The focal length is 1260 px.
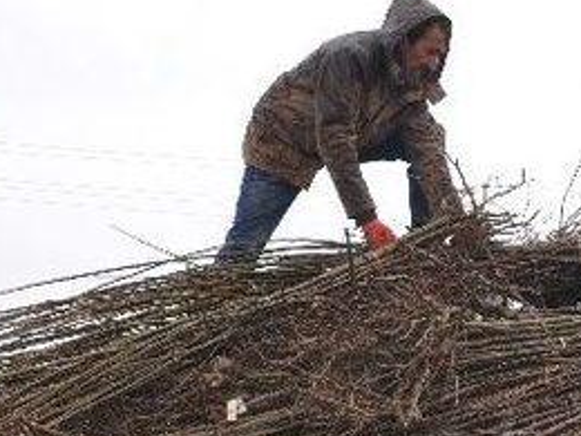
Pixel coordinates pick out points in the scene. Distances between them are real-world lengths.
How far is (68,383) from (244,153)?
194 cm

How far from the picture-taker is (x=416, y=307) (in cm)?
423

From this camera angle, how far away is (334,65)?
542 cm

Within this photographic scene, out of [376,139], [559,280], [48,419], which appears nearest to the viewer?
[48,419]

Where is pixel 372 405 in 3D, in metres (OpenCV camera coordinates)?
(0.25, 0.57, 3.79)

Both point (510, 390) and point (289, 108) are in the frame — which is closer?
point (510, 390)

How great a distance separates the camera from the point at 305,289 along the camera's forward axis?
14.2 feet

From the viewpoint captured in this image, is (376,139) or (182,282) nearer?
(182,282)

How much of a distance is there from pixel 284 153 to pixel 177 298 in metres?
1.41

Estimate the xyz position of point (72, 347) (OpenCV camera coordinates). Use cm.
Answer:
(-74, 44, 439)

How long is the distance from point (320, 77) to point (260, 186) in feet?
1.95

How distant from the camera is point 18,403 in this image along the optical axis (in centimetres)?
405

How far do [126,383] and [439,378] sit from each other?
100cm

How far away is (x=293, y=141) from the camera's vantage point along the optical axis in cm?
568

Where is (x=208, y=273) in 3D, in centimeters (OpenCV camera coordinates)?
(-29, 20, 454)

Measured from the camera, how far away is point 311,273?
182 inches

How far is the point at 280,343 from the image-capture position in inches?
166

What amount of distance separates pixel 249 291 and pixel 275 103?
1.43 m

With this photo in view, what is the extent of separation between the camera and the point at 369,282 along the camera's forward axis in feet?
14.3

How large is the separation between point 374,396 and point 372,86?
6.58ft

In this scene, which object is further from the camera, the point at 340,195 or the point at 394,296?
the point at 340,195

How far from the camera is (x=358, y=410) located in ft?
12.2

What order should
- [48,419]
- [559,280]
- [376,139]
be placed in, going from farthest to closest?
[376,139] > [559,280] > [48,419]
